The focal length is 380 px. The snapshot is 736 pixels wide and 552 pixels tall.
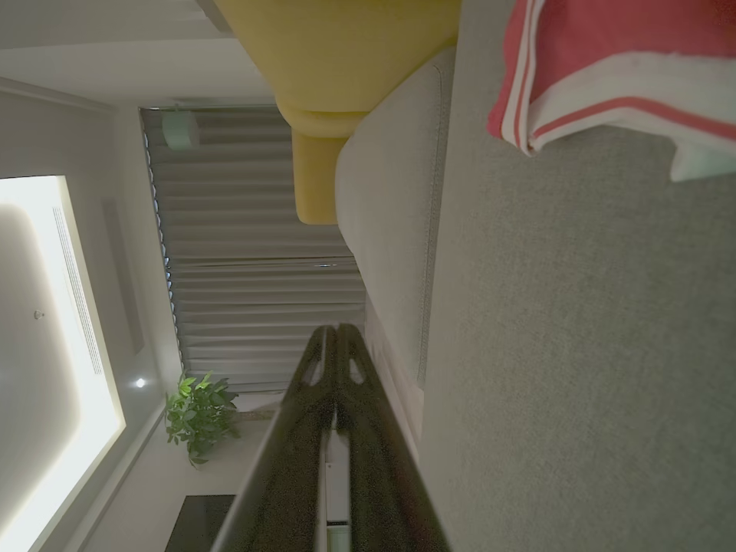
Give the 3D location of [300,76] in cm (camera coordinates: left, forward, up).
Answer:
(15.6, 89.0, 45.8)

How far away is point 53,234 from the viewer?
8.588ft

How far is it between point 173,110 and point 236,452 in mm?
2969

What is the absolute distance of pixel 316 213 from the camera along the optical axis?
2.884m

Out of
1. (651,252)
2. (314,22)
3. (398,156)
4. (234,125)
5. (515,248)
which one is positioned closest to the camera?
(651,252)

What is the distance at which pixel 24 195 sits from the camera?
2337 mm

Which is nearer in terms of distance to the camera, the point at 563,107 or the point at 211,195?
the point at 563,107

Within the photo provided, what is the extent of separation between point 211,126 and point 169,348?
2.298 metres

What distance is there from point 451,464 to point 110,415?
3.862 meters

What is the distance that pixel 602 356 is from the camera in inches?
6.52

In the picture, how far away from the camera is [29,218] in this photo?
2383mm

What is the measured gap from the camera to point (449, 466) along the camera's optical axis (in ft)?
1.094

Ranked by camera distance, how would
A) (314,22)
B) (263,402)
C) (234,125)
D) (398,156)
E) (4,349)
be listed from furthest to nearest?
(263,402) > (234,125) > (4,349) > (398,156) > (314,22)

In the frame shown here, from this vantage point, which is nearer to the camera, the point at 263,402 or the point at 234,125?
the point at 234,125

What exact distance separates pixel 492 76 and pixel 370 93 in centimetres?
89.5

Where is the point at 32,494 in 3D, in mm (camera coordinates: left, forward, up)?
(2323, 2233, -1508)

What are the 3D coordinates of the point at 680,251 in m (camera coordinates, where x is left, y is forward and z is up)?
(-0.105, 0.135, 0.008)

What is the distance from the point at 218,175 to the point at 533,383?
12.350 feet

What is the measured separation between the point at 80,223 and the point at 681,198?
3.653 m

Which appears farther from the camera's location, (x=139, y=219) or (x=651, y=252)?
(x=139, y=219)

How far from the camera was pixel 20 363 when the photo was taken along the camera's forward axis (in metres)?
2.246

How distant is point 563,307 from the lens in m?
0.190

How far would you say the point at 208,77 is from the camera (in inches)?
89.46
